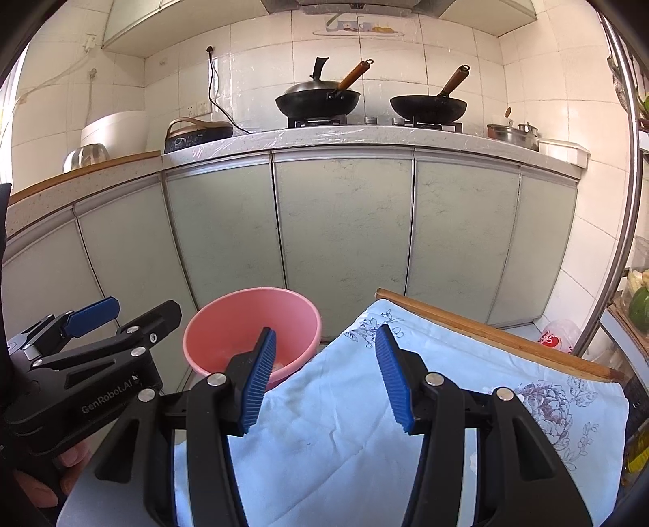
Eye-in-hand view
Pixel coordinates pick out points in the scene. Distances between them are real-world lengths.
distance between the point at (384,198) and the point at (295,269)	13.9 inches.
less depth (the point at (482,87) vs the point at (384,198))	The point at (384,198).
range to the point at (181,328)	30.8 inches.
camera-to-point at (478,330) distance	13.0 inches.
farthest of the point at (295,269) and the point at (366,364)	The point at (295,269).
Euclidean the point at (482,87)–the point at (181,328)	71.9 inches.
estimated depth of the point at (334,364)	12.2 inches.
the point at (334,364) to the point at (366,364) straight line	1.7 inches.
